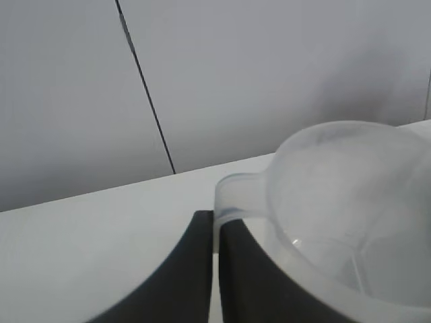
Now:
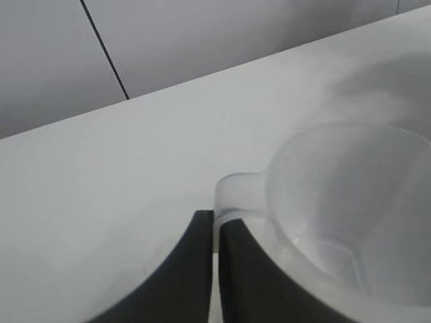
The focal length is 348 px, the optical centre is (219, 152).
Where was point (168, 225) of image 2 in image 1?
hidden
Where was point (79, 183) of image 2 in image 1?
[124, 251]
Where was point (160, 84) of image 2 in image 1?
[202, 162]
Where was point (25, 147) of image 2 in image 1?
[84, 210]
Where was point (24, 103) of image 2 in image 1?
[88, 171]
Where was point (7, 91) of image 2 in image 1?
[76, 161]
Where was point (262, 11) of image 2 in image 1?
[297, 109]
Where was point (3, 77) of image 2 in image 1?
[76, 150]
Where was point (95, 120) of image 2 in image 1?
[144, 193]
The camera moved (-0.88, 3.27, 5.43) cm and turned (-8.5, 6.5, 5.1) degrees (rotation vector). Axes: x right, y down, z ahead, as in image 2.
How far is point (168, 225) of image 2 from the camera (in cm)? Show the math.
Same point in image 1: hidden, so can't triangulate
Estimated depth ≈ 25.9 cm
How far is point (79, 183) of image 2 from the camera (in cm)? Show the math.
Same point in image 1: (124, 251)
Lens distortion: small
Without the rotation = (124, 251) rotated by (8.5, -6.5, -5.1) degrees = (91, 209)
Shift in y = 209 − 183 = 26 px
Pixels from centre = 209 − 152 = 57 px
Depth = (focal length × move down − pixels from centre × move ahead) / shift = (348 × 3.27 − 57 × 5.43) / 26 = (1137.96 − 309.51) / 26 = 828.45 / 26 = 31.9 cm
